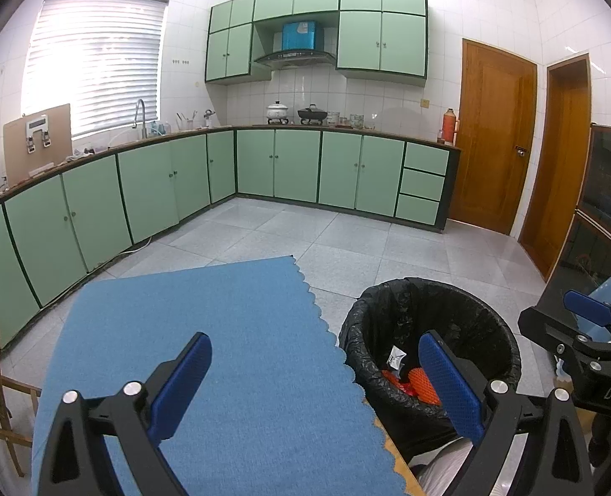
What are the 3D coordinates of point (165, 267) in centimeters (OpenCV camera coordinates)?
(-89.5, 11.4, 146.9)

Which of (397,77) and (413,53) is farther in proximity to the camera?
(397,77)

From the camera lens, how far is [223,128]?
2216 mm

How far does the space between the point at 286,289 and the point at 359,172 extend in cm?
181.3

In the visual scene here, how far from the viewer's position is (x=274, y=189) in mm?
2496

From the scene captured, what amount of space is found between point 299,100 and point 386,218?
1582 millimetres

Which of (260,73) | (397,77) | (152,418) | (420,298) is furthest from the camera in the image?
(260,73)

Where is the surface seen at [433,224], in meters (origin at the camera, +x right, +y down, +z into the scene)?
(1.103, -0.214, 2.022)

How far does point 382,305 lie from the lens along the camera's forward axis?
0.480 metres

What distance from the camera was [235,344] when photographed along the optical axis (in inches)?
15.35

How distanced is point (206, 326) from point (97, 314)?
0.268 m

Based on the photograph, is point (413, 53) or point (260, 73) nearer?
point (413, 53)

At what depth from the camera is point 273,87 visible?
2.502m

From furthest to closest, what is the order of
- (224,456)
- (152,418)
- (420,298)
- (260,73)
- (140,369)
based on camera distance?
(260,73) → (420,298) → (140,369) → (224,456) → (152,418)

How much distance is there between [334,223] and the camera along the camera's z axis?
211.7 centimetres

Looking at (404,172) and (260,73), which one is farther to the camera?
(260,73)

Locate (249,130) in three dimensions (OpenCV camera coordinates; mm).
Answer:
(-560, -1154, 2311)

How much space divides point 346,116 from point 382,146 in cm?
50.4

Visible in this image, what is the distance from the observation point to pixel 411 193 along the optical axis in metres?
2.000

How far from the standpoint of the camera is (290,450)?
0.236m

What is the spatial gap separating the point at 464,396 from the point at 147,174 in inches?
79.06

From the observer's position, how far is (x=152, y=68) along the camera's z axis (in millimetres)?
1651

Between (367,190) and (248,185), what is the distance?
1224 mm
